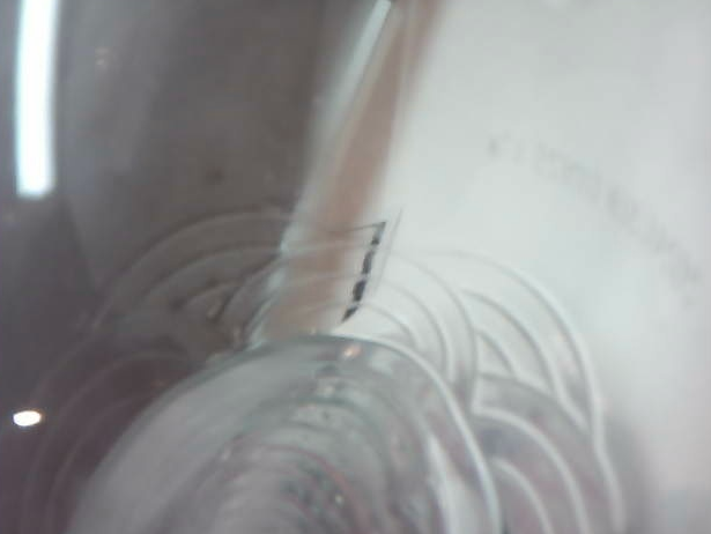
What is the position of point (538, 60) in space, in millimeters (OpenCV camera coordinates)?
(115, -130, 330)

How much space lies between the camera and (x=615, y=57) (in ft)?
0.907

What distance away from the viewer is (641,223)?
0.218 m

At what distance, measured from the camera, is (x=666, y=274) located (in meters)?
0.201

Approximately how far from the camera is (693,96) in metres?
0.226

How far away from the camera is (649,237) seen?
212 mm

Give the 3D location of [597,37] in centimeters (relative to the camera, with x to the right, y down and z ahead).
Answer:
(13.6, -13.0, 29.6)

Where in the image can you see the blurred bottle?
(332, 452)

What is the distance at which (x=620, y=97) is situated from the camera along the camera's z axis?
261 millimetres

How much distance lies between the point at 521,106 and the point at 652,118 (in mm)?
95

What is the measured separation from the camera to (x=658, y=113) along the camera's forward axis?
0.237 m

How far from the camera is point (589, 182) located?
24.9 centimetres
